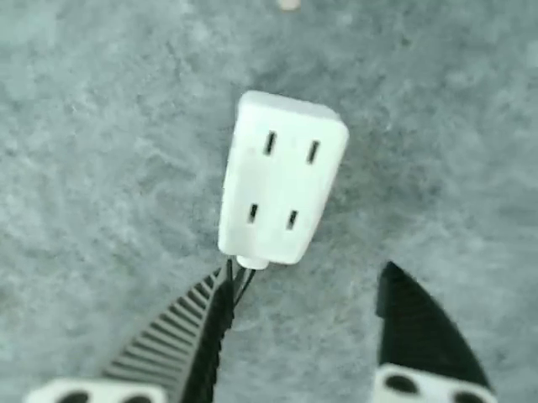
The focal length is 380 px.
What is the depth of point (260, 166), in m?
0.104
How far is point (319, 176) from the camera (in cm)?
10.5
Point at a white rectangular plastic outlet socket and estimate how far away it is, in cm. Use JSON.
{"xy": [288, 143], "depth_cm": 10.1}
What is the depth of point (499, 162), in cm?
13.3
